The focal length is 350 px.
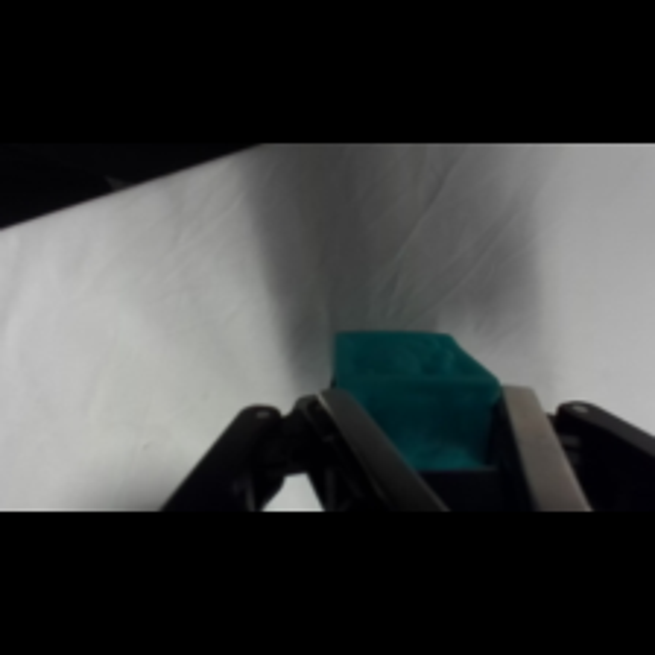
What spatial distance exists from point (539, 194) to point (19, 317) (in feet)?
0.958

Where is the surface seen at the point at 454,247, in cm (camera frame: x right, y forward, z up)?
(6.5, 18.2, 4.4)

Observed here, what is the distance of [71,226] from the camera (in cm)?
19.2

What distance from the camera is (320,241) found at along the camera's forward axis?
186mm

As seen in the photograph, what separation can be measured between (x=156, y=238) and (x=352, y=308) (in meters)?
0.112

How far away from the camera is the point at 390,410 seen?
0.381 feet

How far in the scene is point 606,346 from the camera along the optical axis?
189mm

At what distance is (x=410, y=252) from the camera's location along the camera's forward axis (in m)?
0.184

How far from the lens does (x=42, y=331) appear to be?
0.679 feet

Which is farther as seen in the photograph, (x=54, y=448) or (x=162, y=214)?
(x=54, y=448)

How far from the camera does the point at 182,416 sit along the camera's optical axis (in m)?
0.214

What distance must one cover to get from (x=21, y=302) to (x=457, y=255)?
0.245 metres

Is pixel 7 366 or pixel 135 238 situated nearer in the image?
pixel 135 238

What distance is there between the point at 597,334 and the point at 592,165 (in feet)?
0.281

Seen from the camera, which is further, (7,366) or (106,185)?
(7,366)

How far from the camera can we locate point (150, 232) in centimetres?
19.0

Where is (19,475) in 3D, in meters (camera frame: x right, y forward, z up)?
(-0.202, 0.231, -0.094)

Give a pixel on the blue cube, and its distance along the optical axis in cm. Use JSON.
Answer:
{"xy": [413, 399], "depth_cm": 11.5}
